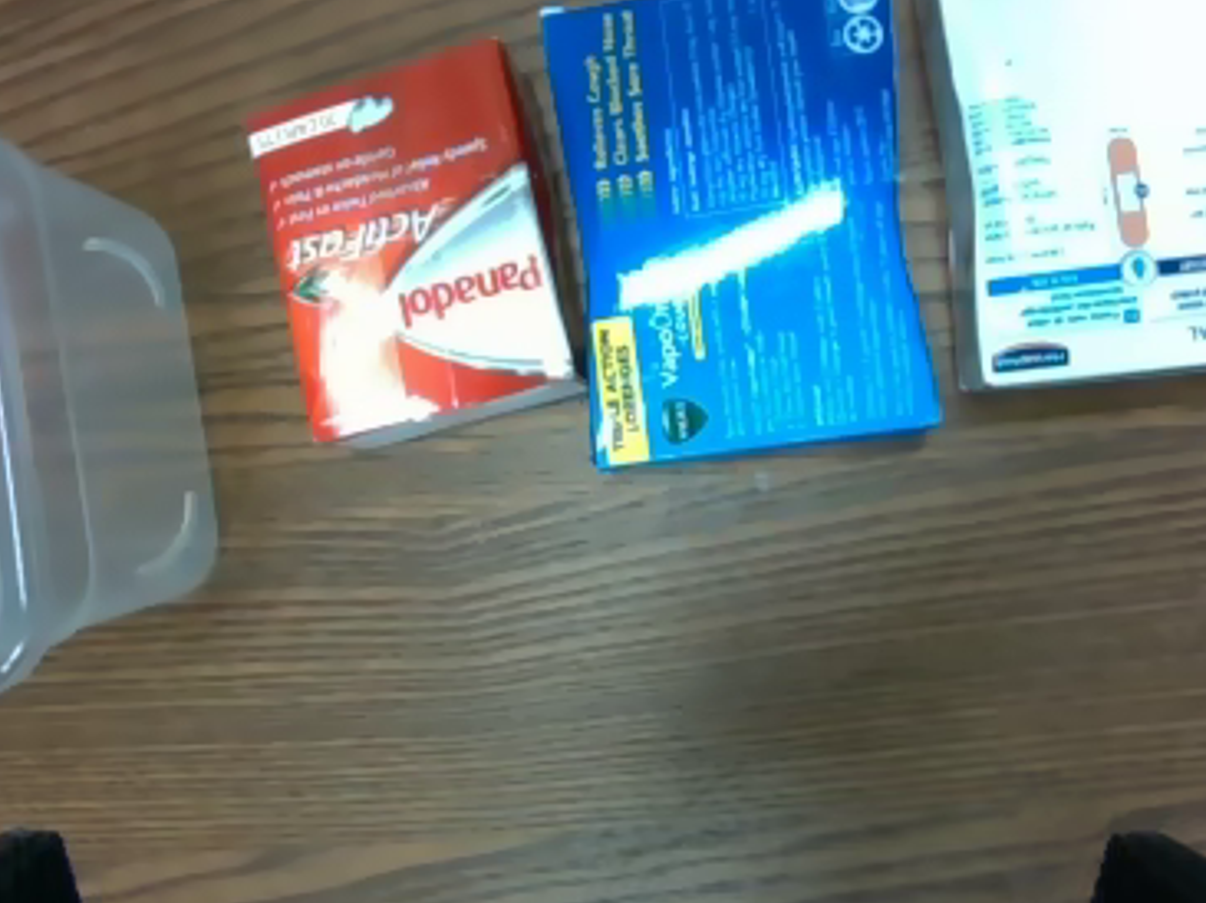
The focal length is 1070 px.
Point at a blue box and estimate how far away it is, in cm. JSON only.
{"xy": [739, 205], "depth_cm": 24.8}
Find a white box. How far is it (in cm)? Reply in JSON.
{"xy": [1145, 140], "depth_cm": 22.6}
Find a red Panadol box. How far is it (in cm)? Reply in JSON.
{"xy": [416, 245], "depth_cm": 26.6}
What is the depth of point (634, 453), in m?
0.258
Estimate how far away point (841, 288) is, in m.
0.246
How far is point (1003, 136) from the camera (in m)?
0.229
